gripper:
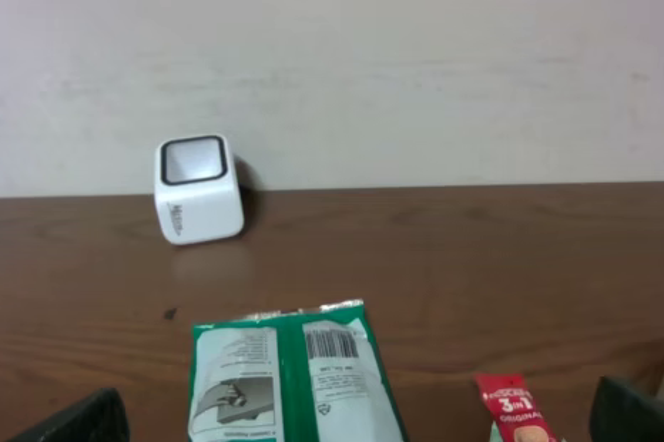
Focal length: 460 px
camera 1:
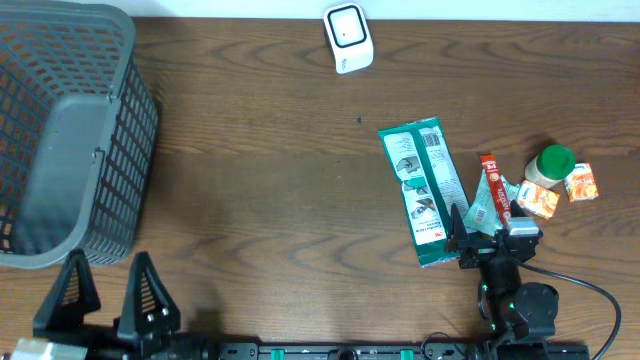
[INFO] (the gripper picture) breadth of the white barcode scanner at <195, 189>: 3 inches.
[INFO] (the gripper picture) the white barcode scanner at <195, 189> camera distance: 19 inches.
